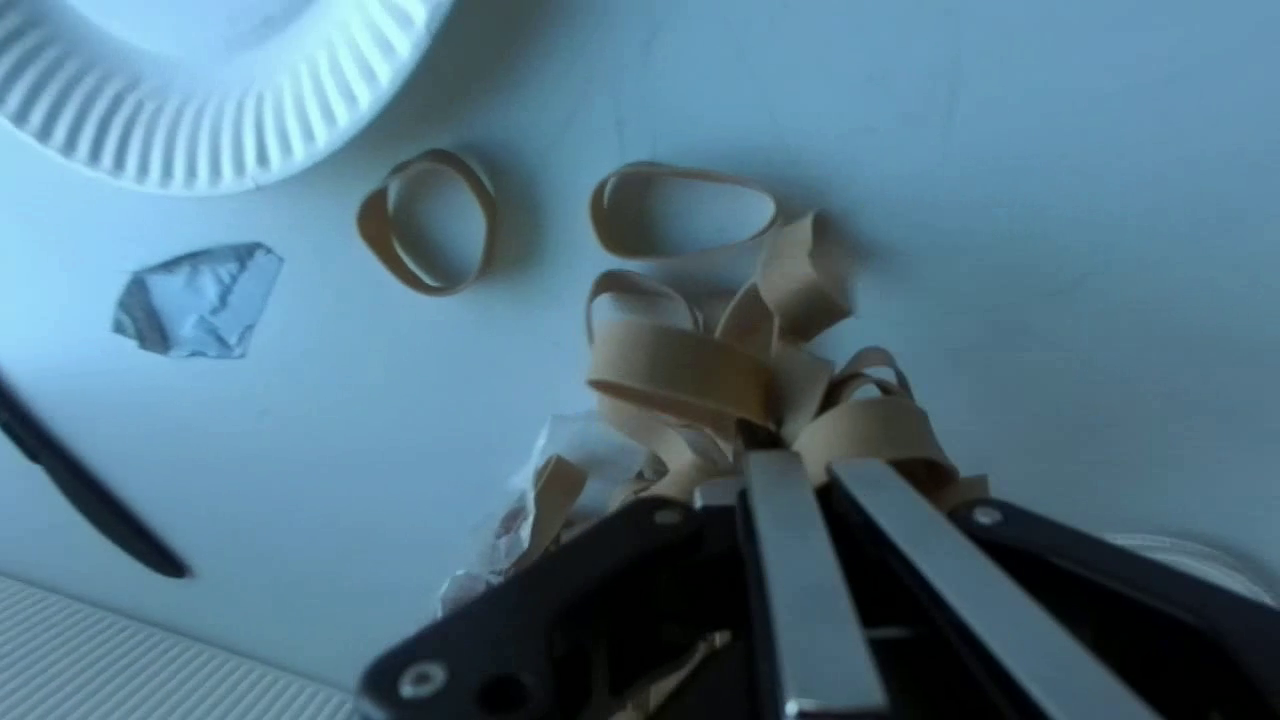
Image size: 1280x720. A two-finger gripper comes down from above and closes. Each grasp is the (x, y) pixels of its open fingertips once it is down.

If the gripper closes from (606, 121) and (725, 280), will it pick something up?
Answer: No

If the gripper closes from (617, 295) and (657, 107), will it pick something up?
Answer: Yes

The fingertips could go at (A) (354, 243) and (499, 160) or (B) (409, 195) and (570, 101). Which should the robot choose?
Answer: A

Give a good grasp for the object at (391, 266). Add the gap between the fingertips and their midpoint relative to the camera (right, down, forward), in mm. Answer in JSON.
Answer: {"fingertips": [[332, 198], [531, 253]], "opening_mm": 67, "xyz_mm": [-66, -43, 228]}

